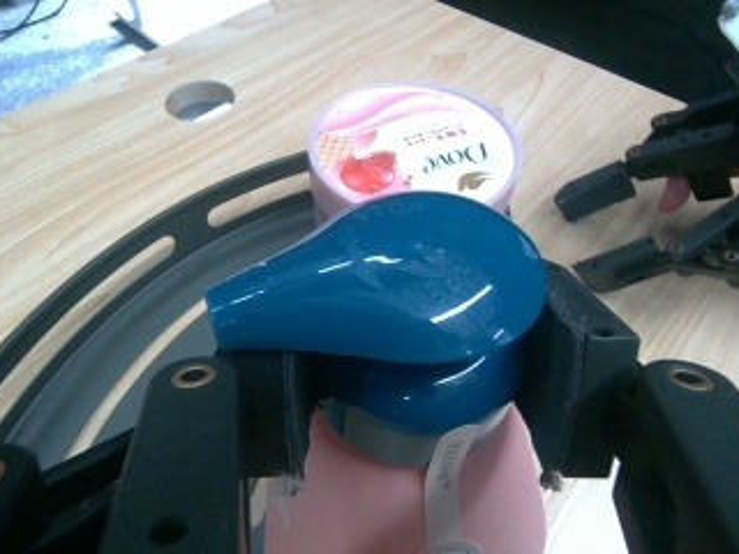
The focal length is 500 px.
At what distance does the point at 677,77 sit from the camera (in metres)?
1.06

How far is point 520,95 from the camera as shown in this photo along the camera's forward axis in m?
0.38

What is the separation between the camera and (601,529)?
0.20 metres

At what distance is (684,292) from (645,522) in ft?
0.81

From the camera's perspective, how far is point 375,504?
0.09m

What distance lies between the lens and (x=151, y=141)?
0.34 meters

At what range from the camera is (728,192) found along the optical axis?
0.902 feet

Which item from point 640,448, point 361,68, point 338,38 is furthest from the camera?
point 338,38

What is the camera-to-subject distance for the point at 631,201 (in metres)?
0.31

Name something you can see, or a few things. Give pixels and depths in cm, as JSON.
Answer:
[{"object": "glossy blue cap", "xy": [384, 296], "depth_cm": 7.6}, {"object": "pink ice-cream tub", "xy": [414, 144], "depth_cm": 22.6}]

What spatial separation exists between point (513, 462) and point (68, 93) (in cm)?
40.5

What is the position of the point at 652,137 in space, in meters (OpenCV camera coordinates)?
(0.156, -0.077, 0.277)

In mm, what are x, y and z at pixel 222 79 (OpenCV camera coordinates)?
(-113, -151, 382)

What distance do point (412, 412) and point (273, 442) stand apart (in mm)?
23

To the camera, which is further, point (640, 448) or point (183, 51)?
point (183, 51)

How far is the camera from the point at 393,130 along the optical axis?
0.760 feet

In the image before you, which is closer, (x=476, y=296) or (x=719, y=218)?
(x=476, y=296)

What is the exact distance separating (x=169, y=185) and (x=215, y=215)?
45 mm
